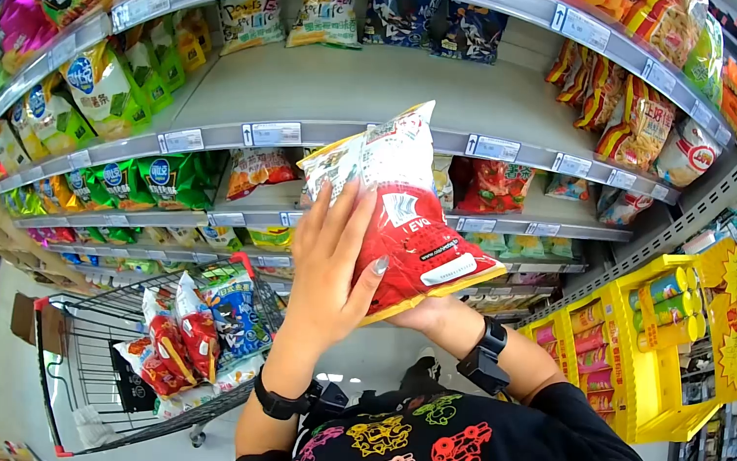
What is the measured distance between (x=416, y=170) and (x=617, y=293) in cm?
73.5

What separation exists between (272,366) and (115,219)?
743mm

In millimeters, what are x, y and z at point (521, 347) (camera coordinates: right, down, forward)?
(188, 142, 315)

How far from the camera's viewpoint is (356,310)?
254 mm

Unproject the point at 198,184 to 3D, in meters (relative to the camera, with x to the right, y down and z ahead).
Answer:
(-0.377, -0.107, 0.585)

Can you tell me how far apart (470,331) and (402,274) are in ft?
0.46

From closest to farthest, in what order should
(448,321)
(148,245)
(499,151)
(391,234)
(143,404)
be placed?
(391,234) < (448,321) < (499,151) < (143,404) < (148,245)

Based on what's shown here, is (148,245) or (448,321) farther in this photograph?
(148,245)

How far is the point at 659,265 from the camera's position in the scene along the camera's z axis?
0.46 meters

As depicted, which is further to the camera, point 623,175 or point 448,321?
point 623,175

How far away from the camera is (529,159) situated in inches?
17.92

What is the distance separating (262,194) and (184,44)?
1.374ft

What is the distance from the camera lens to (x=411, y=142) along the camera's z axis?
0.29 metres

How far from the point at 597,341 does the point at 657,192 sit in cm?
47.4

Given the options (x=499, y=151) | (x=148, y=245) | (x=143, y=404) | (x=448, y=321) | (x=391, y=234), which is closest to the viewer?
(x=391, y=234)

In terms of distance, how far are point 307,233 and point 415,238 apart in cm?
10.1

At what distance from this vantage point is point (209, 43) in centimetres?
59.8

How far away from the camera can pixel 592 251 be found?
3.150ft

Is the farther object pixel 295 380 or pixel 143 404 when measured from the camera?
pixel 143 404

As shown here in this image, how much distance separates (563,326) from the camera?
0.81 metres

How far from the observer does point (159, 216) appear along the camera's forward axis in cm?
63.6

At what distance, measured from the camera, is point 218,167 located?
701 millimetres

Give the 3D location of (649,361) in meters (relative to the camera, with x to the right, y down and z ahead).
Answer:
(0.866, 0.385, 0.547)
